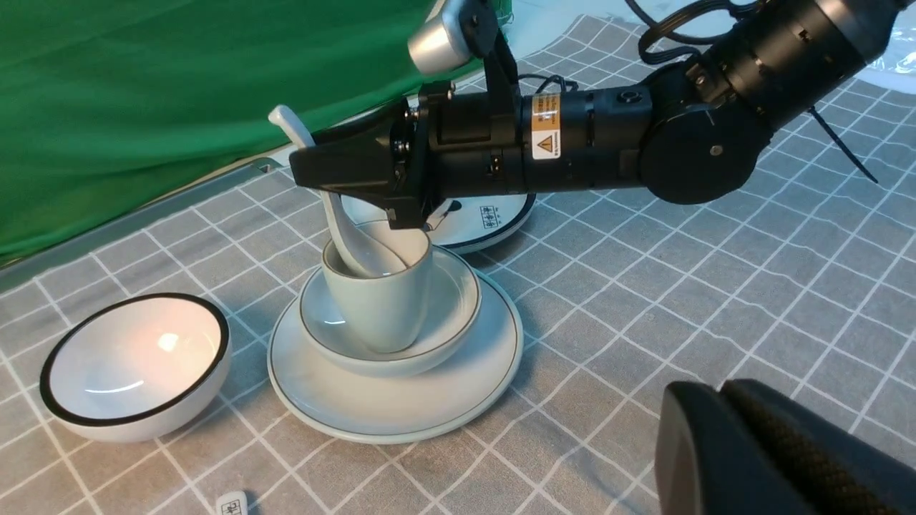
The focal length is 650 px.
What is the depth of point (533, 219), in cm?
60.3
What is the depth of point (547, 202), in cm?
62.5
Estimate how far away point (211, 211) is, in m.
0.621
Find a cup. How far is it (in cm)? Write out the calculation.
Position in the image: (383, 302)
Edge pixels: (329, 290), (430, 283)
Span in pixels = √((430 − 329)² + (290 − 283)²) = 101 px
Real span ≈ 6.5 cm
Distance from the camera = focal length × real span / span in pixels = 650 × 6.5 / 101 = 41.8 cm
